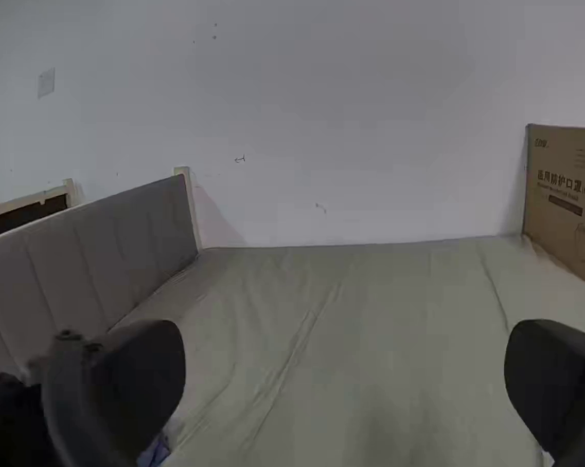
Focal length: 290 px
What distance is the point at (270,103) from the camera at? about 110.1 cm
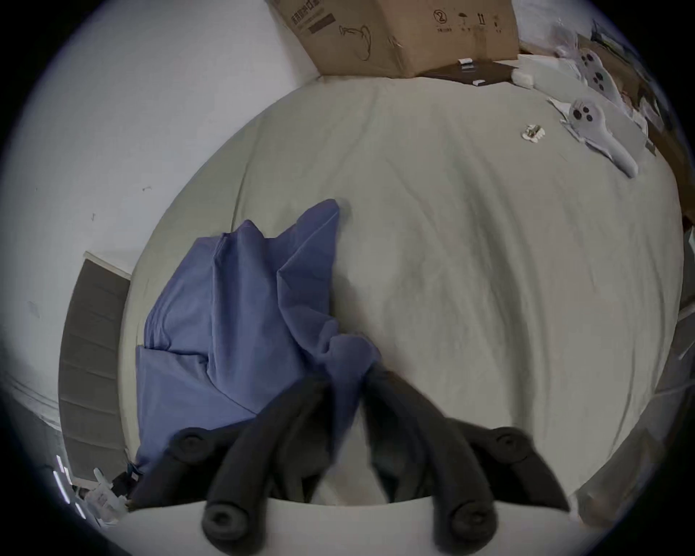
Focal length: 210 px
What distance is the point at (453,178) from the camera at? about 15.1 cm
